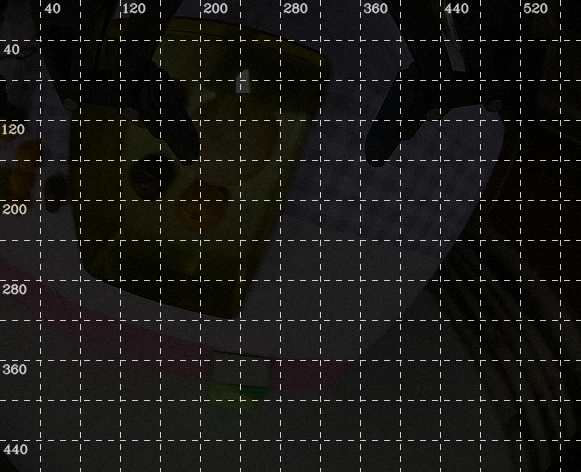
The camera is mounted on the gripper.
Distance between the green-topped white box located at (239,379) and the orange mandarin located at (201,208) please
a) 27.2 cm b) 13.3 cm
a) 27.2 cm
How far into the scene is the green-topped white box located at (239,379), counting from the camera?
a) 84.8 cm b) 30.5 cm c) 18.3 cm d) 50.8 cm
b) 30.5 cm
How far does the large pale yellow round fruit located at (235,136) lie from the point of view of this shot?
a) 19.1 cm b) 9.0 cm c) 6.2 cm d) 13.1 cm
d) 13.1 cm
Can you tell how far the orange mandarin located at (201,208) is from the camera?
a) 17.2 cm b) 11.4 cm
a) 17.2 cm
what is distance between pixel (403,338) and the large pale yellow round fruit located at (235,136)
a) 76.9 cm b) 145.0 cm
a) 76.9 cm
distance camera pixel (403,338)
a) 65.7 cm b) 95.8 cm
a) 65.7 cm
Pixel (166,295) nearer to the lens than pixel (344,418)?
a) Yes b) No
a) Yes
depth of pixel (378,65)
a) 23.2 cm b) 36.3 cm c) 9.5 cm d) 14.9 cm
d) 14.9 cm
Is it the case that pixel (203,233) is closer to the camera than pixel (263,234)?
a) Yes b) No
b) No
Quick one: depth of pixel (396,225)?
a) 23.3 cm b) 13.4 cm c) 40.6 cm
a) 23.3 cm
